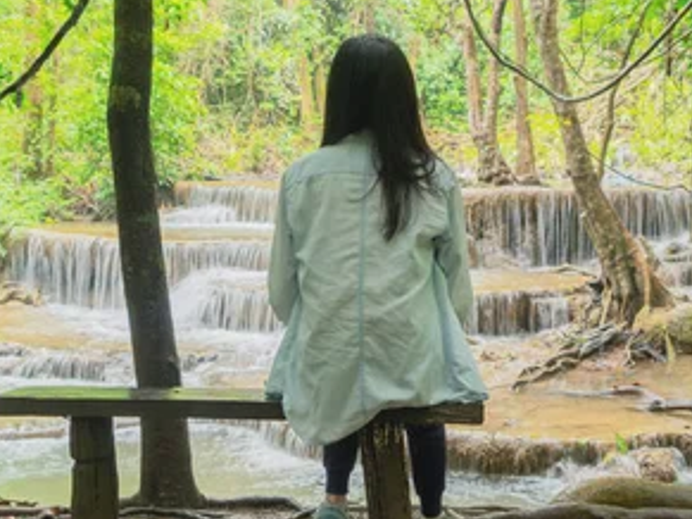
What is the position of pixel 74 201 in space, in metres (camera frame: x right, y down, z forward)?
(-5.50, -1.20, 17.50)

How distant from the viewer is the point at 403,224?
247 cm

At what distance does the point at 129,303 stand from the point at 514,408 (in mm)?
4811

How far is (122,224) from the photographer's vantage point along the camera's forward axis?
3535 mm

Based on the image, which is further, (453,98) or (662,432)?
(453,98)

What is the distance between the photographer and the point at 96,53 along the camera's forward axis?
37.5ft

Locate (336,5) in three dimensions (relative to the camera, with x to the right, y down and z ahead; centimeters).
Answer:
(-26, -721, 2384)

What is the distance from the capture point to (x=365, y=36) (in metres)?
2.49

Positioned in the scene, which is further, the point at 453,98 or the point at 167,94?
the point at 453,98

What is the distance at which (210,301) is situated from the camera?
38.7 feet

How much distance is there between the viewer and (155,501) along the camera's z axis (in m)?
3.69

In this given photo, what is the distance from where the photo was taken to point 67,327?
38.4ft

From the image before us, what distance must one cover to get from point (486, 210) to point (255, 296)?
4395 millimetres

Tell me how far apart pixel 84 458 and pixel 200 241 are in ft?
35.4

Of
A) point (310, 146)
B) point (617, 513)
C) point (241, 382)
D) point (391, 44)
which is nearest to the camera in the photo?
point (391, 44)

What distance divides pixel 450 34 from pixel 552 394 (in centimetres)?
1392

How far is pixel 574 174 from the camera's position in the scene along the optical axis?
29.7 ft

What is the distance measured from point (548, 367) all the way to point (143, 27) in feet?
20.3

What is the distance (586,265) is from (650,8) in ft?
33.4

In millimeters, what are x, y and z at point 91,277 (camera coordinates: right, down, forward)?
(-3987, 264, 13577)

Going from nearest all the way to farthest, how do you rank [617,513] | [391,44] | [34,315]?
[391,44], [617,513], [34,315]

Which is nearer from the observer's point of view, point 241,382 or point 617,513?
point 617,513

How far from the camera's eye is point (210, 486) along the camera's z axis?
22.8 ft
